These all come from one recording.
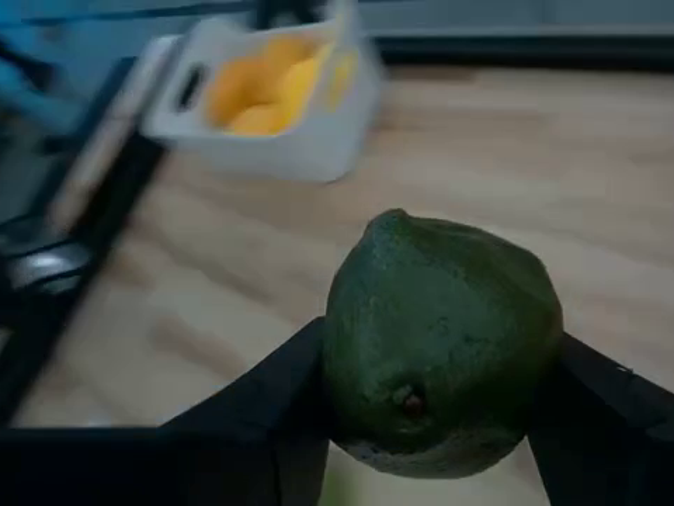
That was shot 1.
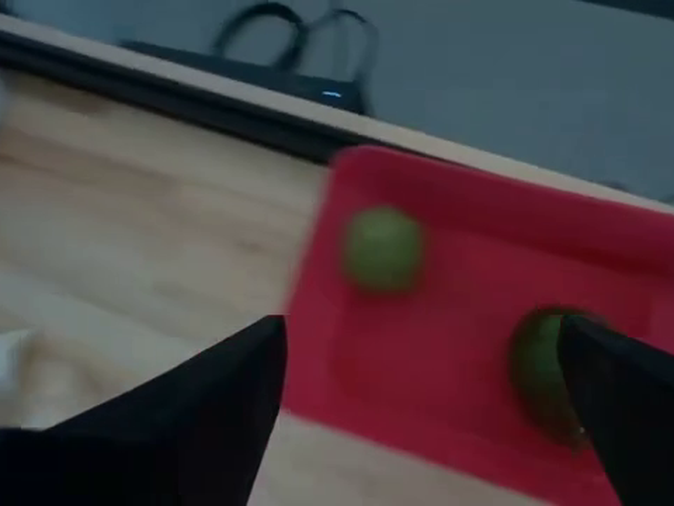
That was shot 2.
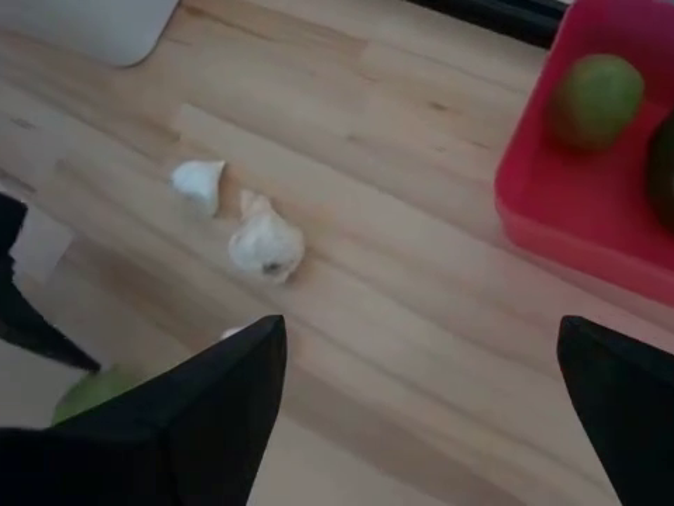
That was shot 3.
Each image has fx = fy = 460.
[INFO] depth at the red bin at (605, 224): 24.4 cm
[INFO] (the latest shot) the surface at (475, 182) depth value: 27.1 cm
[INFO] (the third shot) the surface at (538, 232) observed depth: 20.1 cm
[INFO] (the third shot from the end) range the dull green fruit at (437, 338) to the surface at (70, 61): 397.7 cm
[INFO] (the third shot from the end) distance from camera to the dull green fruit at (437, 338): 7.3 cm
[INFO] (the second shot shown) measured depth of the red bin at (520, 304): 24.3 cm
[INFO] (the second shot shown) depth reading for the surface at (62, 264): 31.0 cm
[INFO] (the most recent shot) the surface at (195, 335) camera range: 29.6 cm
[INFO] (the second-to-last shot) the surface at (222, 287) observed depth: 28.3 cm
